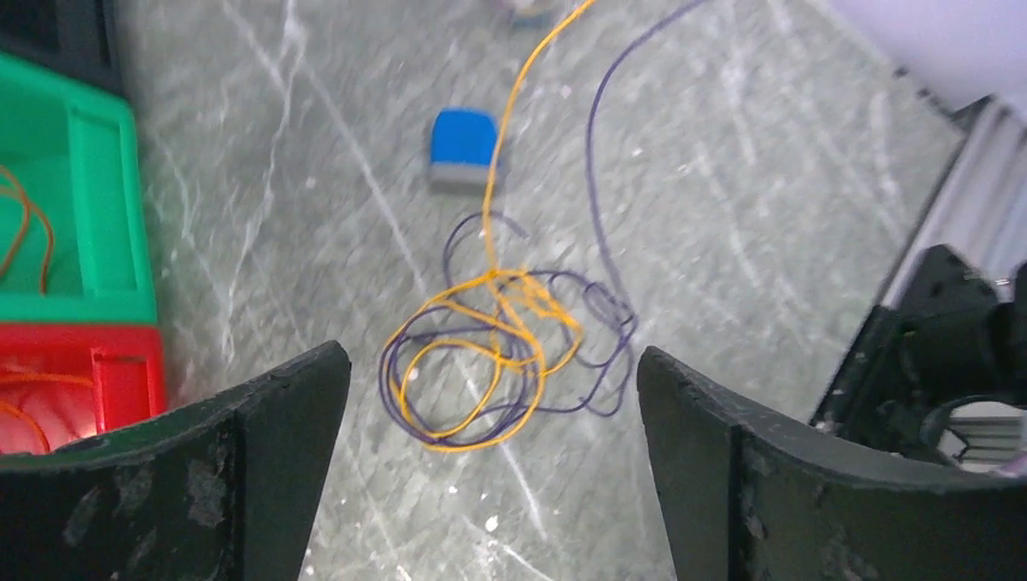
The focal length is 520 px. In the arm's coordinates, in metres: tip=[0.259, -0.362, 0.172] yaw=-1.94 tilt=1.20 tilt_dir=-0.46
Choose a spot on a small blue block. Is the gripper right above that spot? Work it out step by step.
Small blue block: at (463, 148)
Where the gripper would land: (435, 405)
Offset right in the image ≈ 0.005 m
Offset up in the image ≈ 0.153 m
Image right, in the arm's axes = (cos(yaw), sin(yaw)) = (cos(-1.94), sin(-1.94)) = (-0.361, -0.933)
Image up, in the arm's axes = (-sin(yaw), cos(yaw)) = (0.933, -0.361)
Move = offset right · image right + offset up · image up = 0.005 · (-0.361, -0.933) + 0.153 · (0.933, -0.361) = (0.141, -0.060) m
Goal = tip + move = (0.259, -0.362) + (0.141, -0.060) = (0.400, -0.422) m
Distance to move = √(0.141² + (-0.060)²) = 0.153 m
Lined up (within 0.02 m)? 0.153 ≥ 0.02, so no
